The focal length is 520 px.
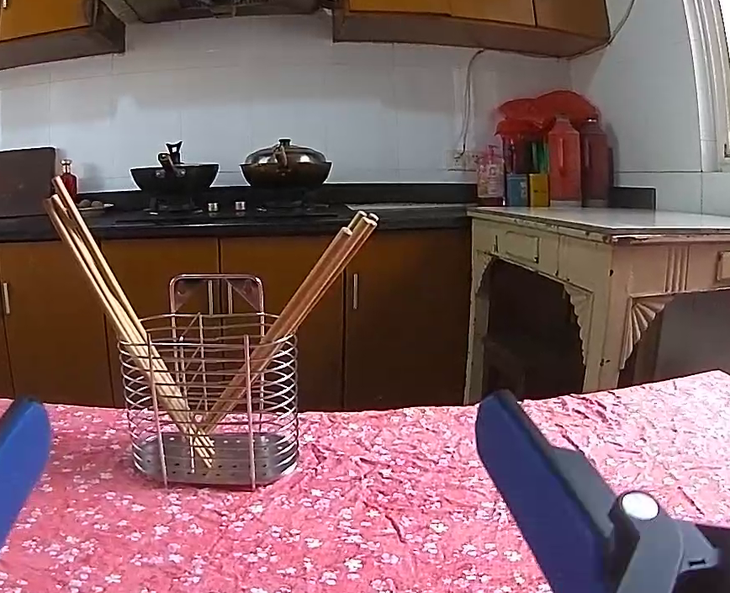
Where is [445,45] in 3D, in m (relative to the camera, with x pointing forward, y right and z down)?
(1.975, 0.373, -1.034)

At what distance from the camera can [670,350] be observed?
1.611 meters

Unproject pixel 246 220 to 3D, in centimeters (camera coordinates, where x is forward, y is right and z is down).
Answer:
(150.8, -35.1, -22.6)

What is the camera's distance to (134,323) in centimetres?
40.2

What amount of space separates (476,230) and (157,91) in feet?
4.447

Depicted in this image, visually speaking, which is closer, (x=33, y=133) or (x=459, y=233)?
(x=459, y=233)

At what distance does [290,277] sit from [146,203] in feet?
2.630

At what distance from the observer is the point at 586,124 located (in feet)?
6.104

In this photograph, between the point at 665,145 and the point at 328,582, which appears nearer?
the point at 328,582

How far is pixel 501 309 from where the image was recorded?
157.2 centimetres

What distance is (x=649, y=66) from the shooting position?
5.155 feet

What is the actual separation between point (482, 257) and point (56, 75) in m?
1.830

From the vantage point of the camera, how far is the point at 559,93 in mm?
2008

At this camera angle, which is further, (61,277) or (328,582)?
(61,277)

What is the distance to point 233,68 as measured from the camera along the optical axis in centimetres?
187.9

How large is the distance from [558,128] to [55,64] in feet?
6.756

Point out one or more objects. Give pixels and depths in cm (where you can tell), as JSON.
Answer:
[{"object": "metal wire utensil holder", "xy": [214, 394]}, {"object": "red flowered cloth", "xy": [351, 590], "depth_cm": 29.0}]

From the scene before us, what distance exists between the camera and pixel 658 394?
1.922 ft
